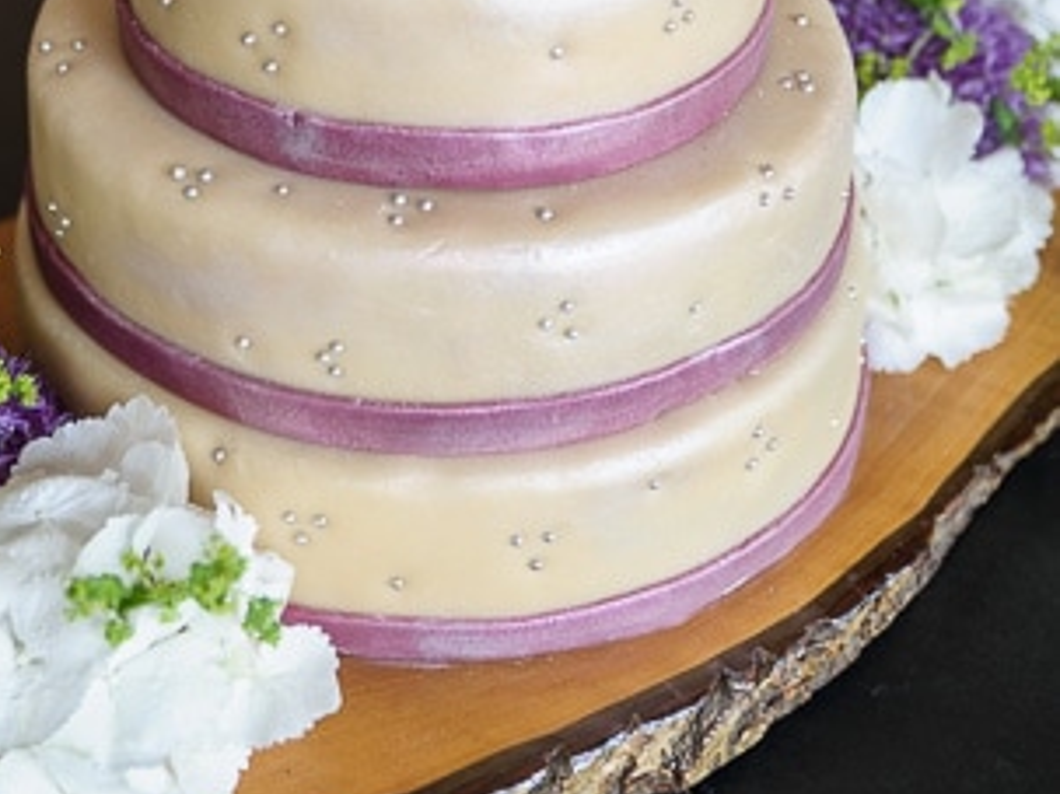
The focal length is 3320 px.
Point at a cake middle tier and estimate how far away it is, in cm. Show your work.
Position in the image: (435, 257)
Endpoints: (43, 243), (841, 257)
Apparent size = √((841 - 43)² + (257 - 243)²) = 798 px
Actual size ≈ 26.2 cm
Distance from the camera = focal length · actual size / apparent size = 3320 · 26.2 / 798 = 109.0 cm
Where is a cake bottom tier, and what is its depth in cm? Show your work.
Position in the image: (523, 505)
Endpoints: (61, 386), (837, 498)
Apparent size = √((837 - 61)² + (498 - 386)²) = 784 px
Actual size ≈ 26.5 cm
Distance from the camera = focal length · actual size / apparent size = 3320 · 26.5 / 784 = 112.2 cm
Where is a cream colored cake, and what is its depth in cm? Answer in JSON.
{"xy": [463, 106], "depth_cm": 106.7}
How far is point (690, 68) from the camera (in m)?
1.102
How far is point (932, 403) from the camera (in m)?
1.257
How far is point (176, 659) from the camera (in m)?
1.036
